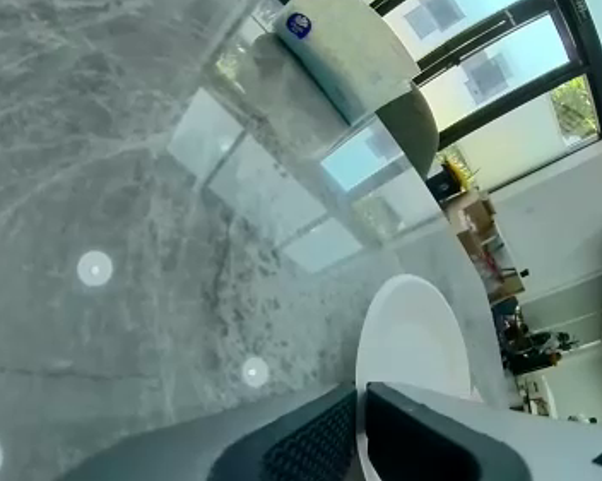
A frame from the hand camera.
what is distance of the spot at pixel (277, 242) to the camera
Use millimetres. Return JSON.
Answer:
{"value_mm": 134}
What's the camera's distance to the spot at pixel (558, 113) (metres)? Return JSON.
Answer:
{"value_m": 1.913}
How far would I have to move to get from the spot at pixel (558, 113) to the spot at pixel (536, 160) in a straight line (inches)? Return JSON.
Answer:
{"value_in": 26.0}
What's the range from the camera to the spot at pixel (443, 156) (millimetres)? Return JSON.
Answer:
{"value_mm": 2847}
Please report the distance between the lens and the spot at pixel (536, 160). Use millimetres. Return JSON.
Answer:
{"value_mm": 2355}
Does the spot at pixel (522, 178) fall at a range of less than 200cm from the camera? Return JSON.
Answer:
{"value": false}
